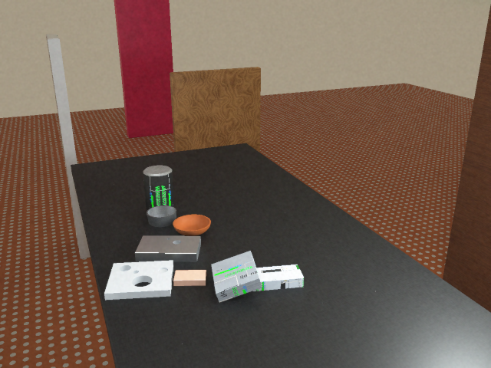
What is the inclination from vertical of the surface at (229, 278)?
approx. 73 degrees
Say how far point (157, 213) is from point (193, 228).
approx. 0.13 m
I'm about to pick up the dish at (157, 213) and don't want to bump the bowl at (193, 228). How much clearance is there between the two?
approx. 0.02 m
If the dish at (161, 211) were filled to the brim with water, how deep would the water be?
approx. 0.02 m
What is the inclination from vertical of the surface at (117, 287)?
approx. 90 degrees
